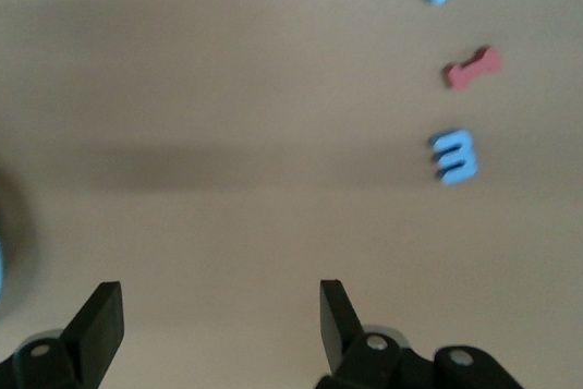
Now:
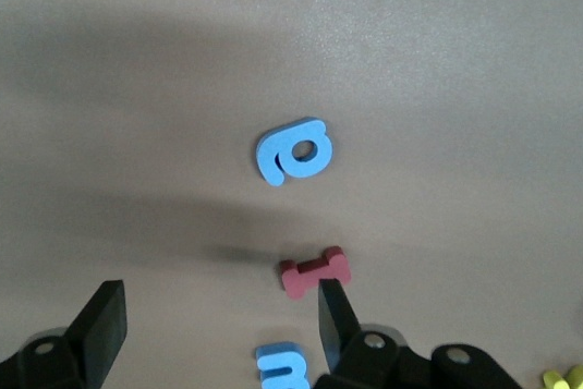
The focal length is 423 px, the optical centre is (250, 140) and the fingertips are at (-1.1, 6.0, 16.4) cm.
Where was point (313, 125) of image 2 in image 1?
out of view
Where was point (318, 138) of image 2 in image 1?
out of view
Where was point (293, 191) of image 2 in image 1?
[453, 5]
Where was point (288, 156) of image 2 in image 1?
out of view
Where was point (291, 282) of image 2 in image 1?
[455, 78]
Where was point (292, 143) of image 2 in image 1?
out of view
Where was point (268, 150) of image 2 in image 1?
out of view
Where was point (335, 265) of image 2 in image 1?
[487, 58]
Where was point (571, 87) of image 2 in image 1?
out of view
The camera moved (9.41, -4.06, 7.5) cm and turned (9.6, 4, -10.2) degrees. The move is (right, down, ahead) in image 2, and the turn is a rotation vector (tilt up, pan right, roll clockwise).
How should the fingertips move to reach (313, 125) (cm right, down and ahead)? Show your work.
In image 1: out of view, so can't triangulate
Depth by eye: about 18.2 cm
Right of the camera = (x - centre x) * depth / focal length = (313 - 250) * 18.2 / 423 = 2.7 cm
Down from the camera = (y - centre y) * depth / focal length = (125 - 140) * 18.2 / 423 = -0.6 cm
From the fingertips = (right, down, depth) - fingertips = (2.7, -0.6, 18.2) - (-1.1, 6.0, 16.4) = (3.8, -6.6, 1.8) cm
Would closing now pinch that exact spot? no
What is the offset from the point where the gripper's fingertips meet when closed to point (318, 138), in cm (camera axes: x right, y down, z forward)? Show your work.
In image 1: out of view, so can't triangulate
Depth by eye: about 18.3 cm
Right of the camera = (x - centre x) * depth / focal length = (318 - 250) * 18.3 / 423 = 2.9 cm
Down from the camera = (y - centre y) * depth / focal length = (138 - 140) * 18.3 / 423 = -0.1 cm
From the fingertips = (right, down, depth) - fingertips = (2.9, -0.1, 18.3) - (-1.1, 6.0, 16.4) = (4.0, -6.1, 1.9) cm
Would closing now pinch that exact spot? no
